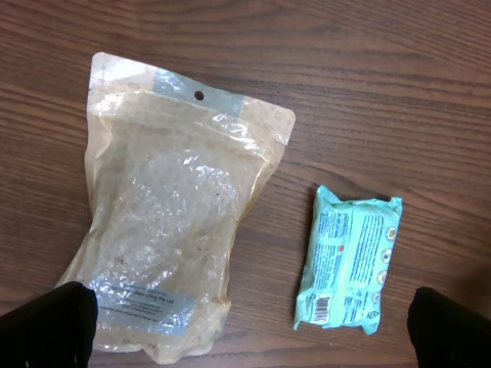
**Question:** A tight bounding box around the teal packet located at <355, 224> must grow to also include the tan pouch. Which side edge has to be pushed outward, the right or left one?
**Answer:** left

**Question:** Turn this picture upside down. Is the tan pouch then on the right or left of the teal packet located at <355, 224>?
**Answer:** right

